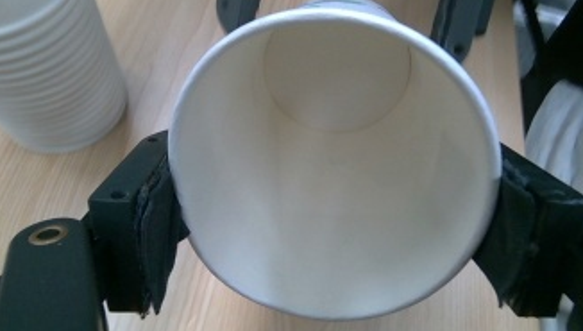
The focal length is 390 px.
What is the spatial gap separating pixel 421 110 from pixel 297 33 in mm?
47

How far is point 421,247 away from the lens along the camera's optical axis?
0.094 meters

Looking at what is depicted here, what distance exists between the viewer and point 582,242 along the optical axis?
0.073 meters

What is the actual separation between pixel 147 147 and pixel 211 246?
2.7 centimetres

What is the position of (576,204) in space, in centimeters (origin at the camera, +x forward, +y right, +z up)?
(6.9, 4.9, -0.7)

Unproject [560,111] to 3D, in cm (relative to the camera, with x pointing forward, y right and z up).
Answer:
(26.6, 18.1, 3.6)

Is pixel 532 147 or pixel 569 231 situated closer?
pixel 569 231

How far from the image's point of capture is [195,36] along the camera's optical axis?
262mm

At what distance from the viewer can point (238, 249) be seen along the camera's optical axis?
0.314 feet

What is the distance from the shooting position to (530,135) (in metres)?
0.270

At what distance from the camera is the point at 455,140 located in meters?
0.093

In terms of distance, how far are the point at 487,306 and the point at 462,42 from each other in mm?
161

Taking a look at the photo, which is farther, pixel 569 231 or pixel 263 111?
pixel 263 111

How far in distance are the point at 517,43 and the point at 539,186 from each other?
1.042ft

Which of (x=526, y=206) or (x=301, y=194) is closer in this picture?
(x=526, y=206)

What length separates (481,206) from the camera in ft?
0.268

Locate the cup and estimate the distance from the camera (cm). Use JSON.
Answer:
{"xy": [335, 156], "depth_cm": 14.7}

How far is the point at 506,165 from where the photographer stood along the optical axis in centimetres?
8.3
